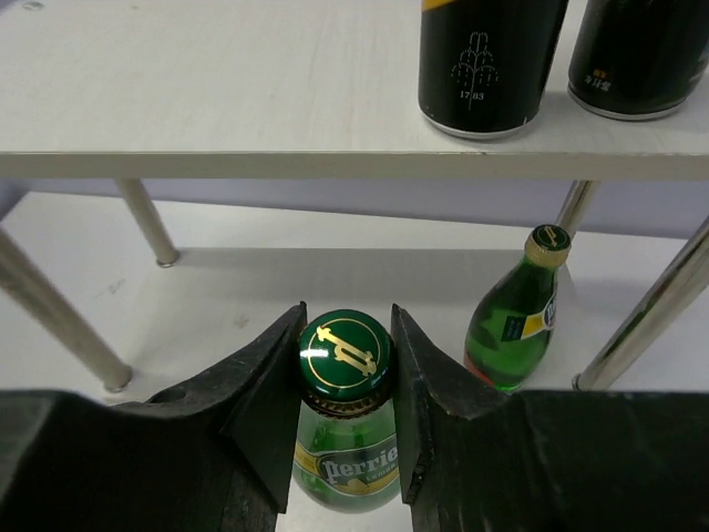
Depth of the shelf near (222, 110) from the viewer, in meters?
0.220 meters
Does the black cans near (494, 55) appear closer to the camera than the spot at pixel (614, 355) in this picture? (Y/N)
Y
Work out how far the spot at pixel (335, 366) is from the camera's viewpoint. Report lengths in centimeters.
10.8 centimeters
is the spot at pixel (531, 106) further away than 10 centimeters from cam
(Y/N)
Y
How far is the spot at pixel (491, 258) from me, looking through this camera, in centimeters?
52.4 centimeters
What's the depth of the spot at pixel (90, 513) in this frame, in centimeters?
2.9 centimeters
